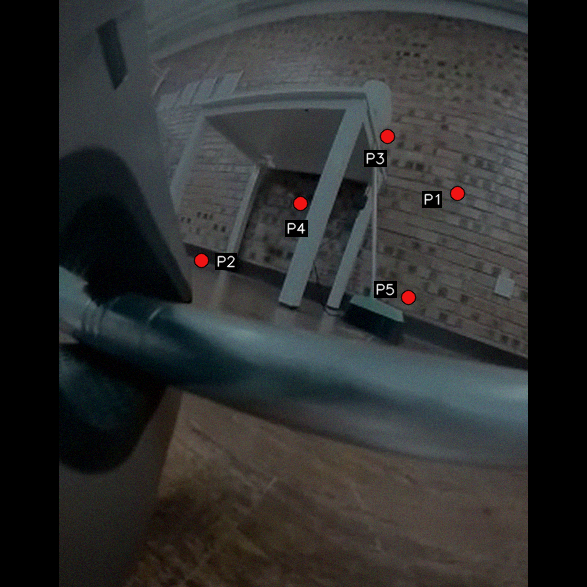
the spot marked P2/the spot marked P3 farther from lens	The spot marked P2.
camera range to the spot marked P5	109.9 cm.
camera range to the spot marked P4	136.8 cm.
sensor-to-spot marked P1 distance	103.2 cm.
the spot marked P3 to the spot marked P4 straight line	61.6 cm.
